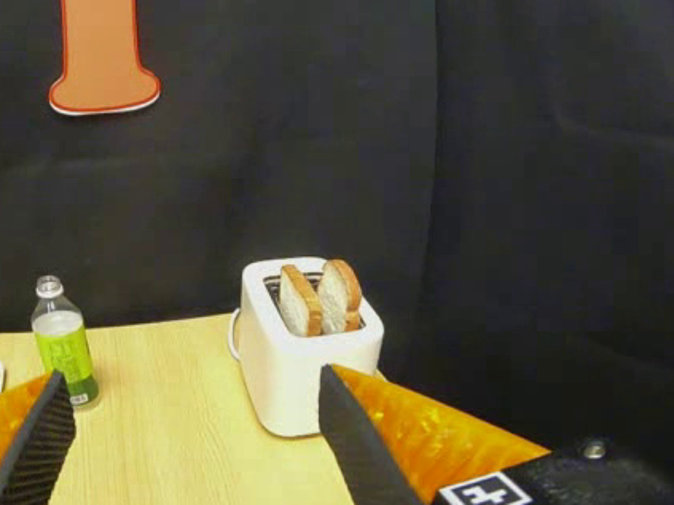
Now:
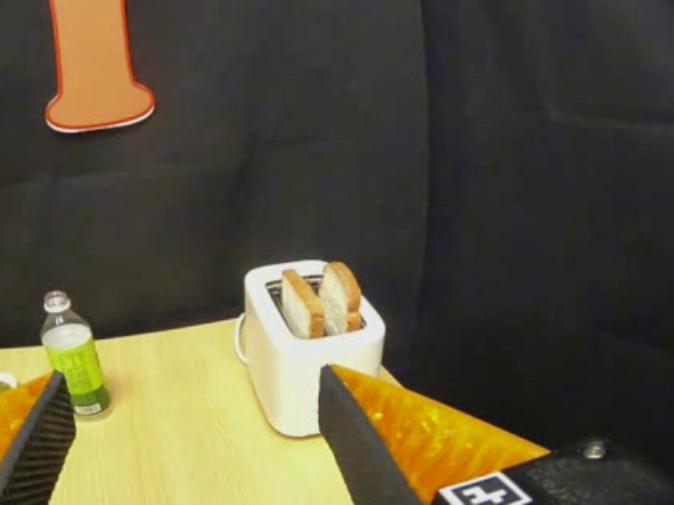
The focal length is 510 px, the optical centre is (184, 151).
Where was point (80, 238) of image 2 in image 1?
[77, 223]
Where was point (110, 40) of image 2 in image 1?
[119, 24]
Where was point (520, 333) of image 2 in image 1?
[516, 341]
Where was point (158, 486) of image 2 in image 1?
[142, 481]
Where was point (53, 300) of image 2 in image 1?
[45, 285]
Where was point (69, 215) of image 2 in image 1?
[66, 201]
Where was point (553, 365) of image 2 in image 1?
[548, 375]
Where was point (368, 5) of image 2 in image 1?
[382, 2]
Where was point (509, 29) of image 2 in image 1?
[522, 32]
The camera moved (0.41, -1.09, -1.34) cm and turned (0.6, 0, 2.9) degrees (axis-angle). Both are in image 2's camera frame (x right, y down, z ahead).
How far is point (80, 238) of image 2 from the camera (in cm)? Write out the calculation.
Match in image 1: (77, 223)
Lens distortion: too large to triangulate
Estimated depth ≈ 79.5 cm
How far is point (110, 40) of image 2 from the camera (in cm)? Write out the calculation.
Match in image 1: (119, 24)
Lens distortion: too large to triangulate
Estimated depth ≈ 74.2 cm
